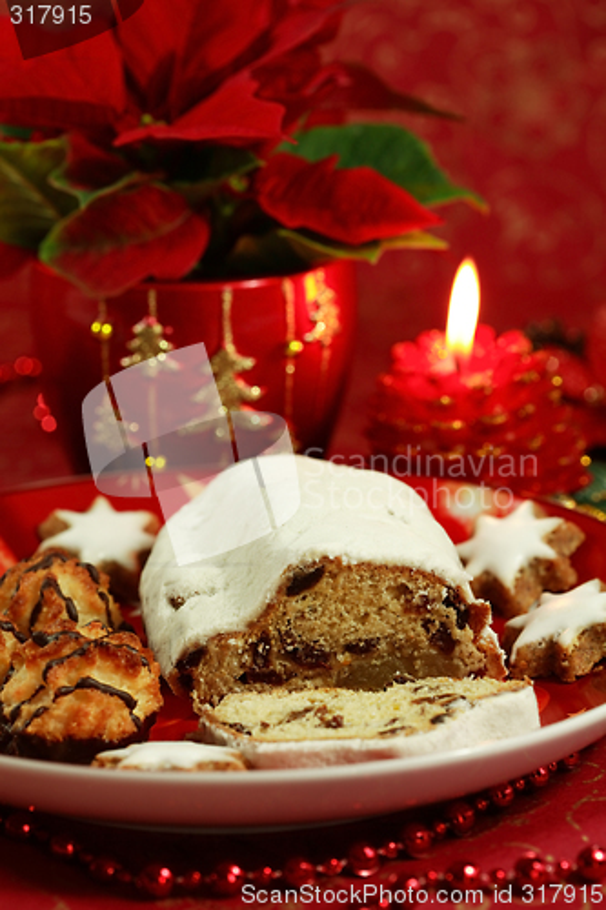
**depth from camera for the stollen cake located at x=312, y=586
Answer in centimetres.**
It's 51.0cm away.

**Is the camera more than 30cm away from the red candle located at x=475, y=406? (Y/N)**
Y

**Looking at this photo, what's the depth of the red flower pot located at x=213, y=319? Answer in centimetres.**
That's 62.3cm.

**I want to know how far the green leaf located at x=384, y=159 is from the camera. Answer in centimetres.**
I'd say 68.6cm.

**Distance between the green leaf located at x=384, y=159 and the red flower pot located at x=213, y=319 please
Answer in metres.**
Roughly 0.120m.

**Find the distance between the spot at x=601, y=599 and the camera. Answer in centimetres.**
Around 52.5cm.

